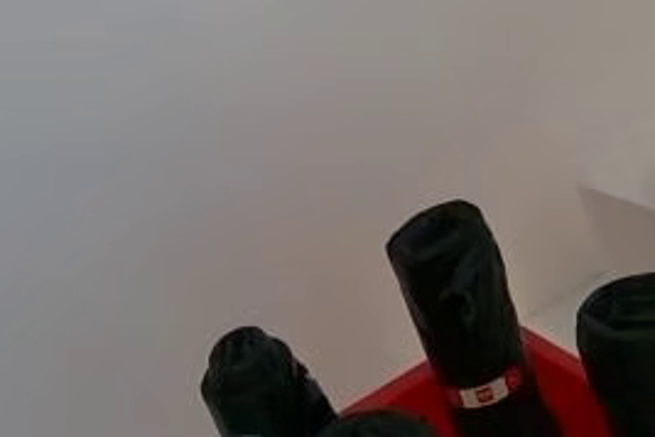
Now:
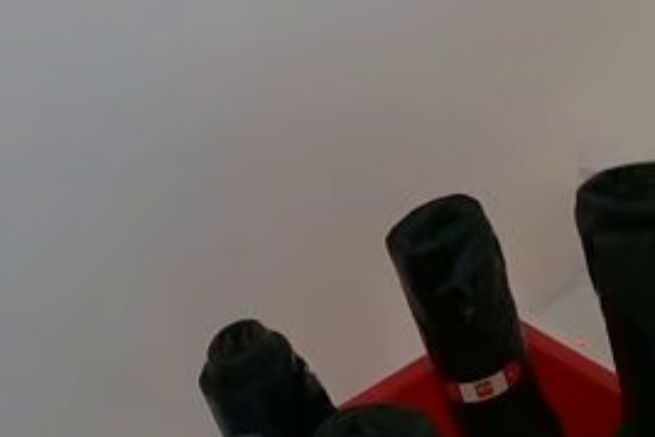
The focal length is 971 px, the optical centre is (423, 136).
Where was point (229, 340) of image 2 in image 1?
[230, 346]
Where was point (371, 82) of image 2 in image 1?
[371, 88]
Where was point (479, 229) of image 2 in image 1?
[479, 235]
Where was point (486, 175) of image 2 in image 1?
[486, 180]
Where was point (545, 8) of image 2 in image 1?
[545, 14]
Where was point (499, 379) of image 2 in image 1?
[499, 385]
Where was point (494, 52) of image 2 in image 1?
[493, 58]
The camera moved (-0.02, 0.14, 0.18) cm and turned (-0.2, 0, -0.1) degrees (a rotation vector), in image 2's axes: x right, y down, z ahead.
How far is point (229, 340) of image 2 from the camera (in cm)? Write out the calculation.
Same point in image 1: (230, 346)
Lens distortion: small
Corrected for the turn = (230, 346) rotated by (0.2, 0, 0.1) degrees = (230, 342)
Shift in y = 342 − 340 = 2 px, too small to triangulate
Depth ≈ 36.7 cm
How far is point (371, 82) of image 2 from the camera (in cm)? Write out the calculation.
Same point in image 1: (371, 88)
Lens distortion: small
Corrected for the turn = (371, 88) rotated by (0.2, 0, 0.1) degrees = (371, 85)
Shift in y = 85 − 82 = 3 px, too small to triangulate
Depth ≈ 55.0 cm
